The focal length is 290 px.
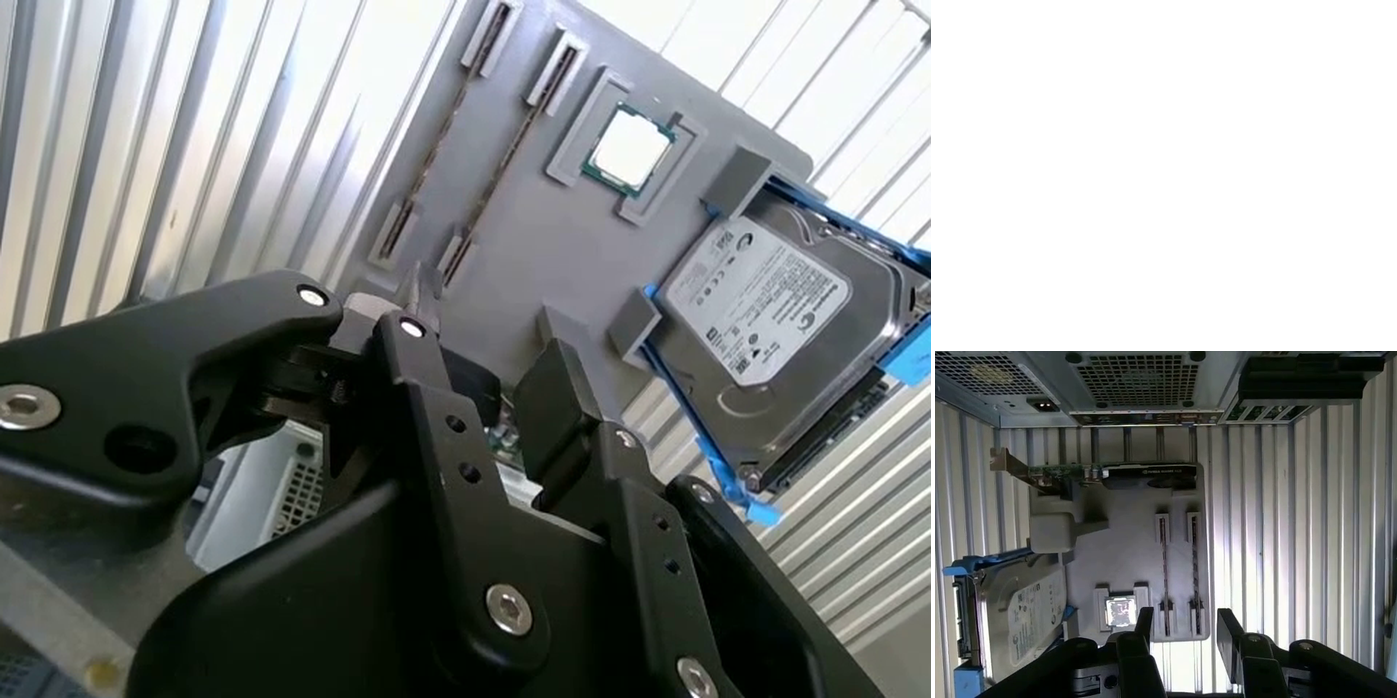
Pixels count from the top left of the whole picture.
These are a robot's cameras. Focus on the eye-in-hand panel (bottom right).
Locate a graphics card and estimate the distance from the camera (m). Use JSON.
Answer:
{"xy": [1115, 475], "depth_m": 0.266}

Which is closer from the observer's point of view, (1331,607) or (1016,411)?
(1016,411)

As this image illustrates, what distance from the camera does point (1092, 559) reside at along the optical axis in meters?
0.34

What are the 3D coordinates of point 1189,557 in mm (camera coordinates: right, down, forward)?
(27, 36, 342)

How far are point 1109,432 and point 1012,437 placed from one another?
0.12 metres

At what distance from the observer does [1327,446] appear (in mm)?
341

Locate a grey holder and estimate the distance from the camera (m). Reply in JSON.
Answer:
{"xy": [1123, 539], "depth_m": 0.340}

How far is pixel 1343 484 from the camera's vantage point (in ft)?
1.13

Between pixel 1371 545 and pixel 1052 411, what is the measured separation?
411 millimetres

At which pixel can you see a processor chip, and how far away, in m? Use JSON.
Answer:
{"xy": [1120, 610], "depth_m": 0.334}

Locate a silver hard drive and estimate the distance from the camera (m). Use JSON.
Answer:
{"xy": [1021, 610], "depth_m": 0.244}

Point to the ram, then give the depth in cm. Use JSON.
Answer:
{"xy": [1162, 568], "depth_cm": 34.3}

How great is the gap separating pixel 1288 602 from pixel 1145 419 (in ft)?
0.91

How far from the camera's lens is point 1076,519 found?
13.31 inches

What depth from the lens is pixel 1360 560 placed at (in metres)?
0.35

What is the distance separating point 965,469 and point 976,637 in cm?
23.5

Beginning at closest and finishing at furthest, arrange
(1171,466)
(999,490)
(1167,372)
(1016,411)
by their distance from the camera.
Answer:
1. (1167,372)
2. (1171,466)
3. (1016,411)
4. (999,490)

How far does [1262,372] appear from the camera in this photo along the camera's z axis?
0.19 meters

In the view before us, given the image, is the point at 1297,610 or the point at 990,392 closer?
the point at 990,392

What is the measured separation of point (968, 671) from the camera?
0.19m

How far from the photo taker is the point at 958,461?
13.46 inches

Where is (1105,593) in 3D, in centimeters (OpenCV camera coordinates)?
(-7.2, 7.7, 33.6)
